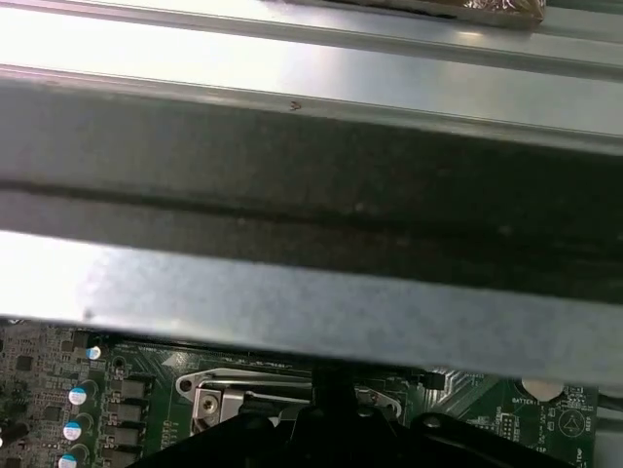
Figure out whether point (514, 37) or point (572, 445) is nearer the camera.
point (572, 445)
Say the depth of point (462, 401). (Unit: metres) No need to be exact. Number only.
0.18
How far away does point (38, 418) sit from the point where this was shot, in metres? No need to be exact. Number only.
0.17
